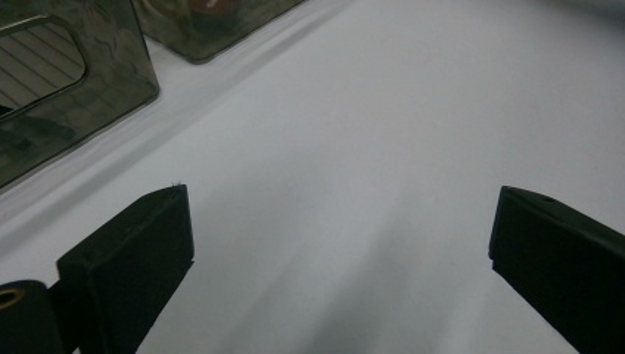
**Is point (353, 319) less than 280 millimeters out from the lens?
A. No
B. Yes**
B

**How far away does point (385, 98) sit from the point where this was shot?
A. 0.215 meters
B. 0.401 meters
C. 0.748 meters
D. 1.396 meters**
A

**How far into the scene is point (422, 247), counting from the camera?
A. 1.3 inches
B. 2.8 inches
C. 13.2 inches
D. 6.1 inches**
D

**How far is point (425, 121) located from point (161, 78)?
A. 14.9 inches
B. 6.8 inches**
B

